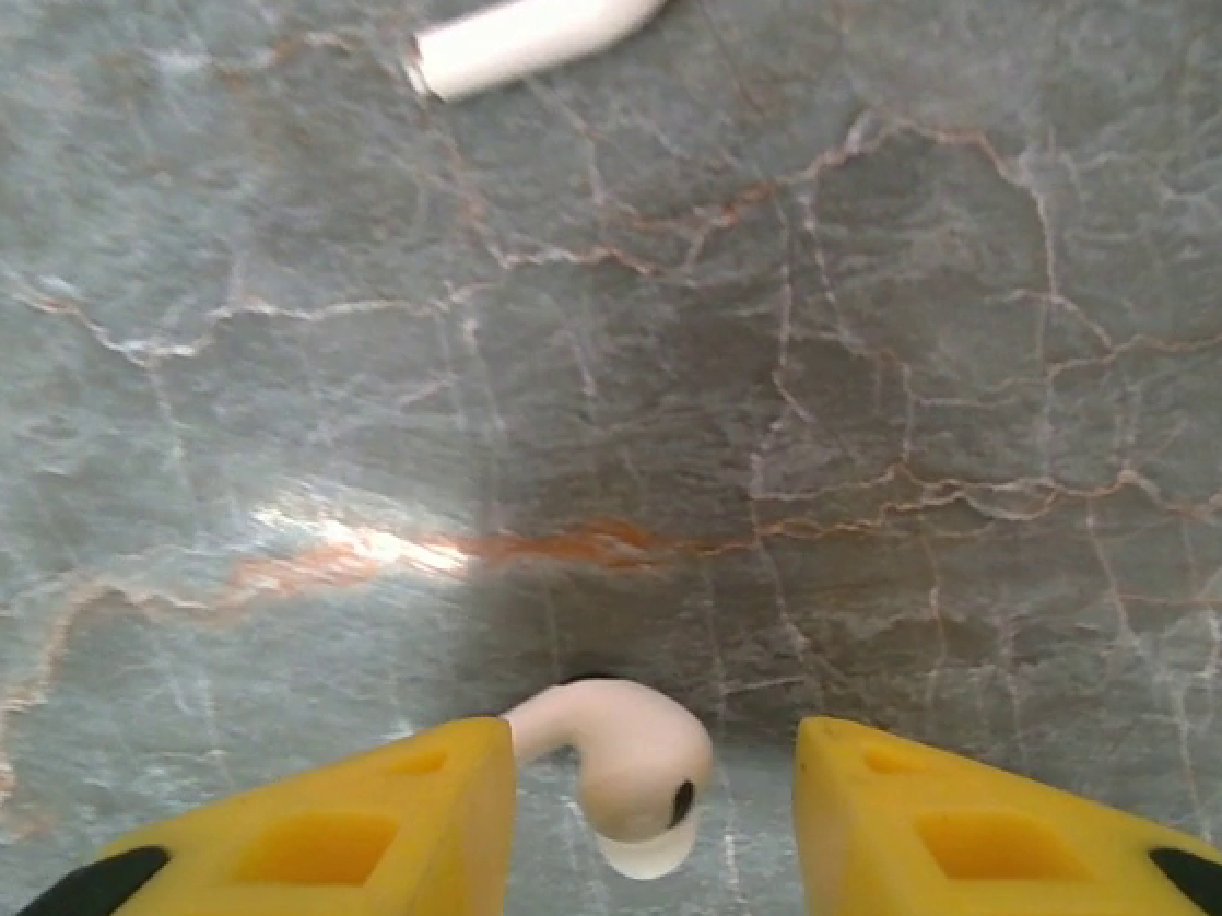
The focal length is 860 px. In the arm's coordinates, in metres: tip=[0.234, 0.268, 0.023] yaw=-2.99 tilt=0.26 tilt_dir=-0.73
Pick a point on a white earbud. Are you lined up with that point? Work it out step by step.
White earbud: pixel (639, 766)
Where the gripper would land: (654, 755)
Gap right in the picture ≈ -0.001 m
Gap up in the picture ≈ -0.001 m
Picture right, in the arm's axes = (cos(yaw), sin(yaw)) = (cos(-2.99), sin(-2.99)) = (-0.989, -0.151)
Picture up, in the arm's axes = (-sin(yaw), cos(yaw)) = (0.151, -0.989)
Move = gap right · picture right + gap up · picture up = -0.001 · (-0.989, -0.151) + (-0.001) · (0.151, -0.989) = (0.001, 0.001) m
New position = tip + move = (0.234, 0.268) + (0.001, 0.001) = (0.235, 0.269) m
Length of the move = √(0.001² + 0.001²) = 0.001 m
Lined up (within 0.02 m)? 0.001 < 0.02, so yes
